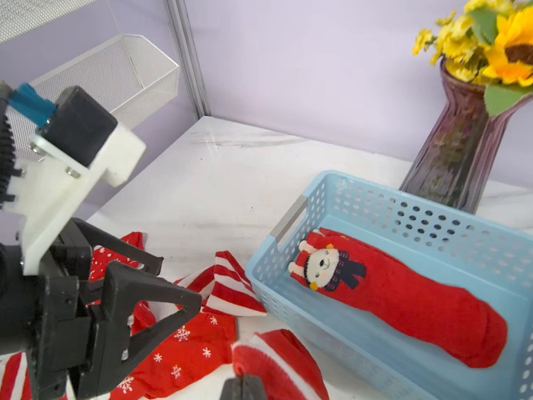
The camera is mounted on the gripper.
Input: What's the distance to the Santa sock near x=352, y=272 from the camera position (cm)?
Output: 38.5 centimetres
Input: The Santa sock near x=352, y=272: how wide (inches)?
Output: 2.9 inches
